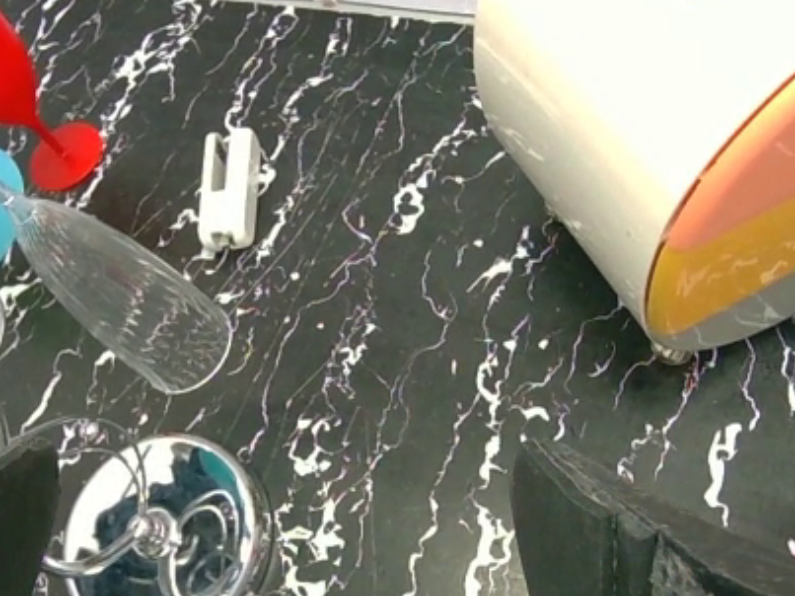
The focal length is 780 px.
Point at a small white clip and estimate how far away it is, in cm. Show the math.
Location: (229, 184)
Edge pixels: (199, 189), (258, 195)
Size in the image = √((258 − 199)² + (195 − 189)²) = 59 px
Real size ≈ 4.6 cm
Distance from the camera = focal length × real size ÷ size in the image = 780 × 4.6 ÷ 59 = 60.8 cm
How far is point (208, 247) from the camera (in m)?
0.596
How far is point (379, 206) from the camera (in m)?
0.583
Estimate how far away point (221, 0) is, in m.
0.729
